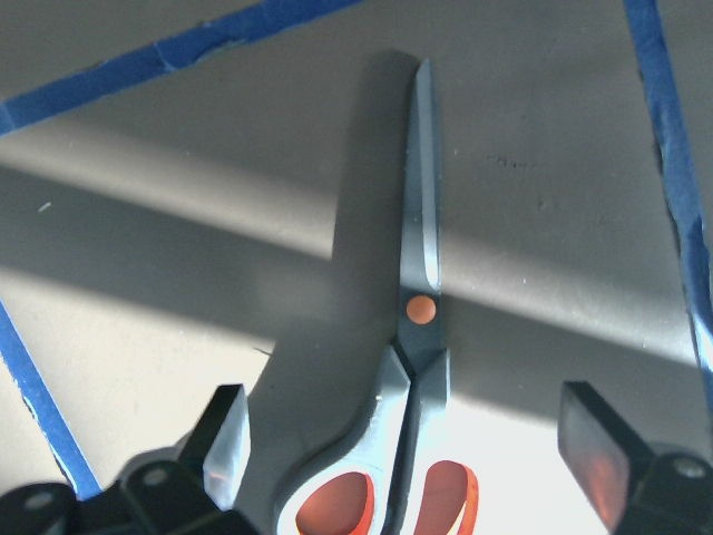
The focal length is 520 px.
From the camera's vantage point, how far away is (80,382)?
19.0cm

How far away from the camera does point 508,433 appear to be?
7.65 inches

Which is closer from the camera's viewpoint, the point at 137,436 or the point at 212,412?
the point at 212,412

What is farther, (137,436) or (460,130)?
(137,436)

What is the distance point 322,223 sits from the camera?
0.581 ft

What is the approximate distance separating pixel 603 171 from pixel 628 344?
0.06 metres

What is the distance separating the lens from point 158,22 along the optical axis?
163 mm

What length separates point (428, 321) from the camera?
178 millimetres

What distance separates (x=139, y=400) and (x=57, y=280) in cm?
5.2

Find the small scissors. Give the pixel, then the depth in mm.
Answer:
[419, 334], 180 mm

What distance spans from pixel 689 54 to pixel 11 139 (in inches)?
8.71

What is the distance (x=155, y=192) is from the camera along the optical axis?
0.17 meters

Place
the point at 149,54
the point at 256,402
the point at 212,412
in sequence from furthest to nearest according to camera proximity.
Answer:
1. the point at 256,402
2. the point at 149,54
3. the point at 212,412

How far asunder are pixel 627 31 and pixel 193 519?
178 mm

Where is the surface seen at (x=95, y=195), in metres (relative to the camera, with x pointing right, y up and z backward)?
(-0.091, 0.024, -0.175)

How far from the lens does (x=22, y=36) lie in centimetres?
16.3

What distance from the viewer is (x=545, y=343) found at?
187mm

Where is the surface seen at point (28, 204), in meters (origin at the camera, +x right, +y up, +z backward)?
(-0.114, 0.021, -0.175)
